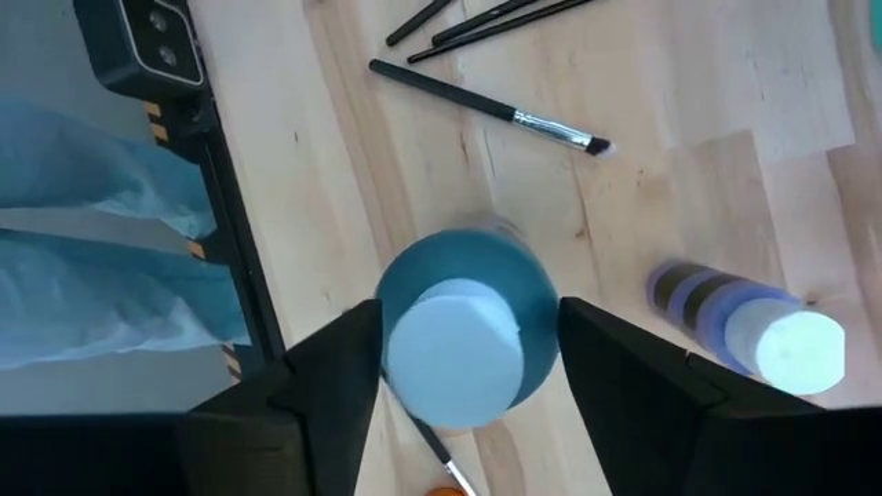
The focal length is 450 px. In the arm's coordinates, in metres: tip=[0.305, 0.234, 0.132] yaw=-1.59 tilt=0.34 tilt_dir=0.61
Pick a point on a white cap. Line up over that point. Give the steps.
White cap: at (454, 350)
Spot straight below the gripper: (482, 319)
Offset right in the image ≈ -0.003 m
Offset up in the image ≈ -0.001 m
Image right, in the arm's axes = (cos(yaw), sin(yaw)) = (cos(-1.59), sin(-1.59)) = (-0.019, -1.000)
Image up, in the arm's axes = (-sin(yaw), cos(yaw)) = (1.000, -0.019)
Move = offset right × image right + offset up × image up = -0.003 × (-0.019, -1.000) + (-0.001) × (1.000, -0.019) = (-0.001, 0.003) m
Goal = tip + move = (0.305, 0.234) + (-0.001, 0.003) = (0.304, 0.237) m
Distance to move = √((-0.001)² + 0.003²) = 0.003 m
Lined up before moving (within 0.02 m)? 0.003 < 0.02, so yes
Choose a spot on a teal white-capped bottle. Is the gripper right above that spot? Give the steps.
Teal white-capped bottle: at (467, 324)
Spot straight below the gripper: (482, 319)
Offset right in the image ≈ -0.001 m
Offset up in the image ≈ 0.005 m
Image right, in the arm's axes = (cos(yaw), sin(yaw)) = (cos(-1.59), sin(-1.59)) = (-0.019, -1.000)
Image up, in the arm's axes = (-sin(yaw), cos(yaw)) = (1.000, -0.019)
Move = offset right × image right + offset up × image up = -0.001 × (-0.019, -1.000) + 0.005 × (1.000, -0.019) = (0.005, 0.001) m
Goal = tip + move = (0.305, 0.234) + (0.005, 0.001) = (0.310, 0.235) m
Distance to move = √(0.005² + 0.001²) = 0.005 m
Lined up (within 0.02 m)? 0.005 < 0.02, so yes
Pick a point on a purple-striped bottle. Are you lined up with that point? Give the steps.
Purple-striped bottle: at (751, 324)
Spot straight below the gripper: (482, 319)
Offset right in the image ≈ 0.082 m
Offset up in the image ≈ -0.011 m
Image right, in the arm's axes = (cos(yaw), sin(yaw)) = (cos(-1.59), sin(-1.59)) = (-0.019, -1.000)
Image up, in the arm's axes = (-sin(yaw), cos(yaw)) = (1.000, -0.019)
Move = offset right × image right + offset up × image up = 0.082 × (-0.019, -1.000) + (-0.011) × (1.000, -0.019) = (-0.013, -0.082) m
Goal = tip + move = (0.305, 0.234) + (-0.013, -0.082) = (0.292, 0.152) m
Distance to move = √((-0.013)² + (-0.082)²) = 0.083 m
Lined up (within 0.02 m)? 0.083 ≥ 0.02, so no
